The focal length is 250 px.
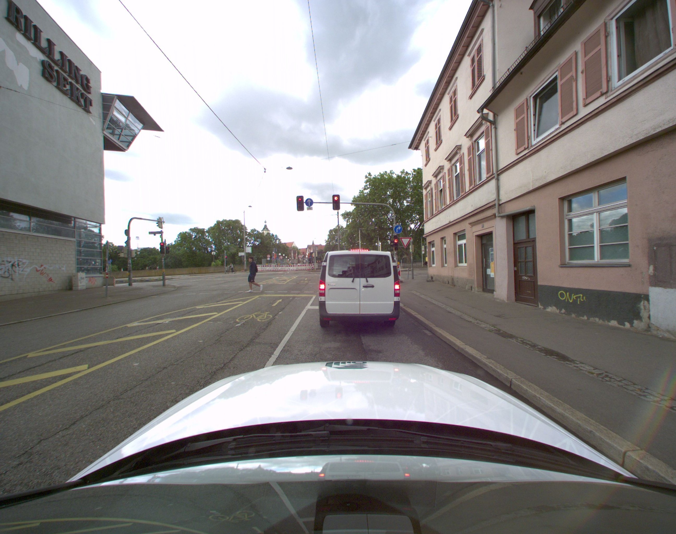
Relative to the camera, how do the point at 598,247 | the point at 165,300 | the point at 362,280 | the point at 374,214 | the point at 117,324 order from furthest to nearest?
the point at 374,214
the point at 165,300
the point at 117,324
the point at 598,247
the point at 362,280

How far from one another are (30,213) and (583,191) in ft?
80.2

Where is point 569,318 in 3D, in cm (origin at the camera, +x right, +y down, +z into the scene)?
(568, 131, 634)

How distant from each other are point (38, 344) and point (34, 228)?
14.6 m

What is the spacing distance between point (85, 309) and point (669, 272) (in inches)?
683

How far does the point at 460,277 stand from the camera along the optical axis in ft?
42.8

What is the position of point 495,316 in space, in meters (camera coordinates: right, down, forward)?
(4.19, 1.37, 6.91)

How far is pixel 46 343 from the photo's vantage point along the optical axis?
5.27 meters

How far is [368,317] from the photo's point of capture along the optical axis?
548cm

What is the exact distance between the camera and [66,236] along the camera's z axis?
16.5 metres

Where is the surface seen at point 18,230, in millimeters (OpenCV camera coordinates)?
(-17153, -1814, 13382)

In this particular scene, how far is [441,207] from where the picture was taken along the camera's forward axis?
16.0 meters

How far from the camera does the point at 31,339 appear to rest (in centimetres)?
553

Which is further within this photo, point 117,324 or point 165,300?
point 165,300

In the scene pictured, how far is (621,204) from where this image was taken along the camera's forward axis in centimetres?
543

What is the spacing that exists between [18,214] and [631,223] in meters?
24.6

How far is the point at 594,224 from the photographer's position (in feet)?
19.8

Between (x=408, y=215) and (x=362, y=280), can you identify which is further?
(x=408, y=215)

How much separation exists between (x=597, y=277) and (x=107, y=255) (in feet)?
65.3

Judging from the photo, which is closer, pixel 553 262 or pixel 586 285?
pixel 586 285

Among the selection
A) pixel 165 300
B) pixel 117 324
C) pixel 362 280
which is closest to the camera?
pixel 362 280

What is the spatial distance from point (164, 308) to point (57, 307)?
18.4 feet

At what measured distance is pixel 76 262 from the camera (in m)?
17.0
